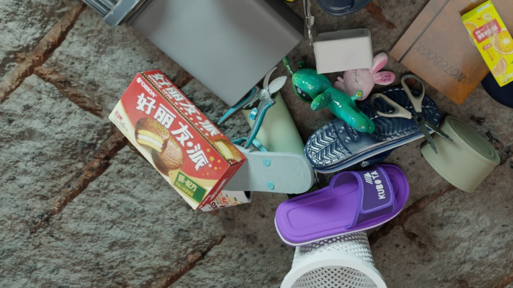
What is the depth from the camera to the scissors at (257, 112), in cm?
104.6
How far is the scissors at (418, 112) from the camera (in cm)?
106.1
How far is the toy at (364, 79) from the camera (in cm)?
109.0
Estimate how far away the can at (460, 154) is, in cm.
111.0
